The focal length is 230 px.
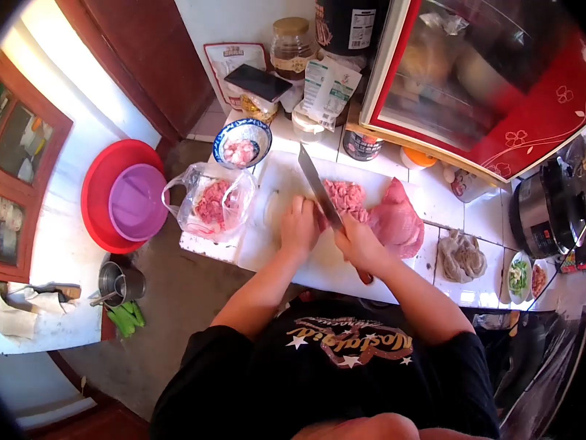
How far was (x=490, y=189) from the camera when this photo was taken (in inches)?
16.88

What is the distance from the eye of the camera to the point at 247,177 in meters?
0.479

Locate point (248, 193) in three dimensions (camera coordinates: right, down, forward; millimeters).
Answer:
(-97, -57, 488)

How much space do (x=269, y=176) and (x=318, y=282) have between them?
27.1 cm

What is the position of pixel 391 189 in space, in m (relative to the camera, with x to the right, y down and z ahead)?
(0.232, -0.073, 0.493)

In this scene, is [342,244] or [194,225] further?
[194,225]

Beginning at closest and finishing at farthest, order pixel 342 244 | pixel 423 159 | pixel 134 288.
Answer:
1. pixel 342 244
2. pixel 423 159
3. pixel 134 288

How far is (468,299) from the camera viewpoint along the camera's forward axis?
1.496 ft

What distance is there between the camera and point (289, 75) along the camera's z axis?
0.430 metres

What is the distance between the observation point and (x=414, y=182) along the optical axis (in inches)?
21.31

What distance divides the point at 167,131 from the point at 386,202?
1621 millimetres

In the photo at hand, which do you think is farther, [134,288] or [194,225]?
[134,288]

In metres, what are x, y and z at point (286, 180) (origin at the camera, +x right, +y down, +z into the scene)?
(-0.016, -0.092, 0.528)

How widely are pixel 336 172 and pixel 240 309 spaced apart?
14.93 inches

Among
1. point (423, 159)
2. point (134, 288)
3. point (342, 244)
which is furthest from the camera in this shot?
point (134, 288)

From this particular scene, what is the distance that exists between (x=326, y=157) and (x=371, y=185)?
13.3cm

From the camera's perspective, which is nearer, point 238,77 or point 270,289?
point 270,289

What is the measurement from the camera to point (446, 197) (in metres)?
0.525

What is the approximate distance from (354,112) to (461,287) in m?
0.526

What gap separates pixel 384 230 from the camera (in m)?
0.468

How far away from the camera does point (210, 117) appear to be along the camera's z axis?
1735mm

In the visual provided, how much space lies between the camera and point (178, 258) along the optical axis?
1.299m

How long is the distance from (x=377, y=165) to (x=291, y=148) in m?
0.229
